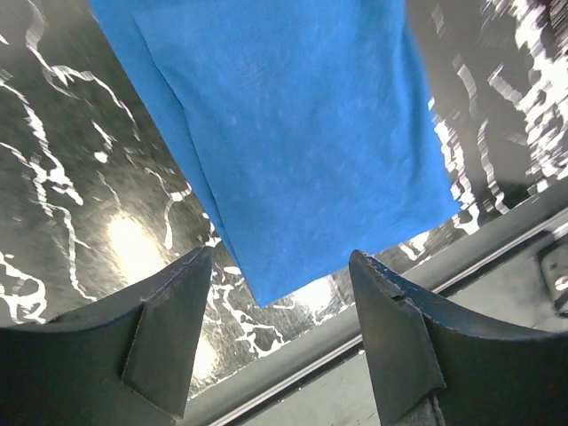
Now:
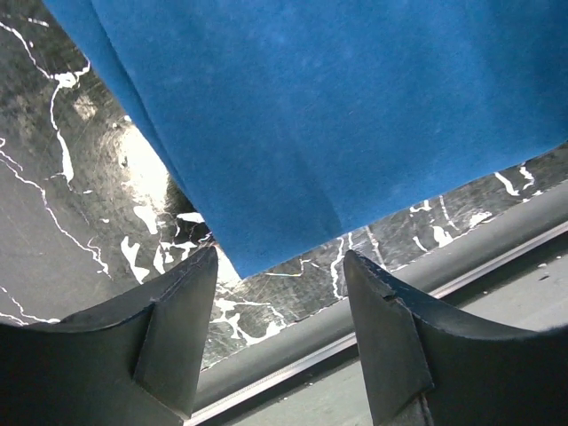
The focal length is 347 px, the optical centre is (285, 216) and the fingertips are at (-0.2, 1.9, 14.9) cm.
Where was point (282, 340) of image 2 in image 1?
[280, 356]
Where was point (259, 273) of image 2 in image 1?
[269, 305]
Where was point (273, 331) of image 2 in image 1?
[276, 347]
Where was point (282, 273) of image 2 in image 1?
[282, 306]
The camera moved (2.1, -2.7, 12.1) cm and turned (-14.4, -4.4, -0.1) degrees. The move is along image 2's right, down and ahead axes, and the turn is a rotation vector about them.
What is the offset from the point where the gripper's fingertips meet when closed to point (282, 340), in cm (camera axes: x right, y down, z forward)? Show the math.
Same point in image 1: (280, 356)
Lens distortion: small
Without the rotation = (280, 356) rotated by (14.4, 4.4, 0.1) degrees = (306, 262)
Shift in y = 262 - 340 = -78 px
Pixels from centre = 262 - 216 = 46 px
Depth = (focal length × move down - pixels from centre × move ahead) / shift = (347 × (-2.7) - 46 × 12.1) / (-78) = (-936.9 - 556.6) / (-78) = -1493.5 / (-78) = 19.1 cm
Right of the camera = (x - centre x) × depth / focal length = (282 - 285) × 19.1 / 347 = -0.2 cm
Down from the camera = (y - centre y) × depth / focal length = (340 - 216) × 19.1 / 347 = 6.8 cm
Offset = (right, down, depth) - fingertips = (-0.2, 6.8, 19.1) - (-0.2, 1.9, 14.9) = (0.0, 4.9, 4.2) cm
Between the fingers? no
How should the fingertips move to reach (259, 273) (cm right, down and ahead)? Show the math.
Same point in image 1: (269, 305)
Lens distortion: small
Without the rotation = (269, 305) rotated by (14.4, 4.4, 0.1) degrees = (296, 216)
Shift in y = 216 - 273 = -57 px
Pixels from centre = 216 - 216 = 0 px
Depth = (focal length × move down - pixels from centre × move ahead) / shift = (347 × (-2.7) - 0 × 12.1) / (-57) = (-936.9 - 0) / (-57) = -936.9 / (-57) = 16.4 cm
Right of the camera = (x - centre x) × depth / focal length = (259 - 285) × 16.4 / 347 = -1.2 cm
Down from the camera = (y - centre y) × depth / focal length = (273 - 216) × 16.4 / 347 = 2.7 cm
Offset = (right, down, depth) - fingertips = (-1.2, 2.7, 16.4) - (-0.2, 1.9, 14.9) = (-1.0, 0.8, 1.5) cm
Between the fingers? maybe
